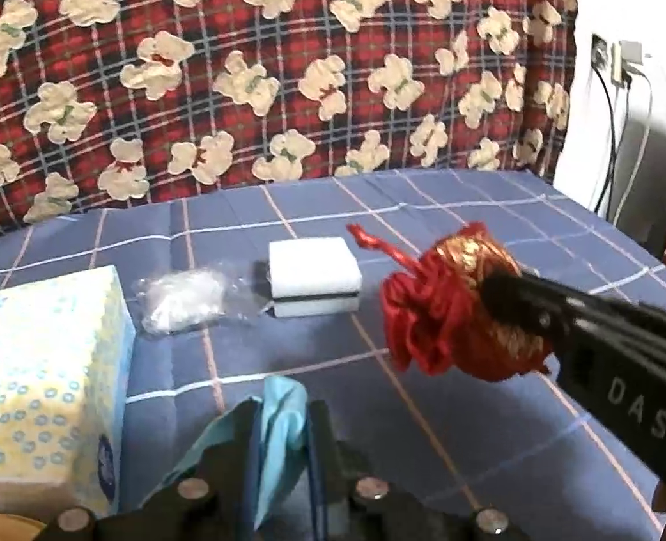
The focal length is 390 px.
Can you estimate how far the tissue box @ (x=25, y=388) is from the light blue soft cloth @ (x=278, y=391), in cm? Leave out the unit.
9.7

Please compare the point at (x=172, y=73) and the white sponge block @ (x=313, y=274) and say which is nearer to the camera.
white sponge block @ (x=313, y=274)

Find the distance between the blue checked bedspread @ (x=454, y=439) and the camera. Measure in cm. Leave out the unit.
16.9

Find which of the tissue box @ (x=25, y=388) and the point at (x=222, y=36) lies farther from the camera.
point at (x=222, y=36)

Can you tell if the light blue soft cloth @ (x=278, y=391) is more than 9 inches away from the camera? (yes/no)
no

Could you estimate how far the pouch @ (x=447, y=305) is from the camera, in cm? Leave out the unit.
12.7

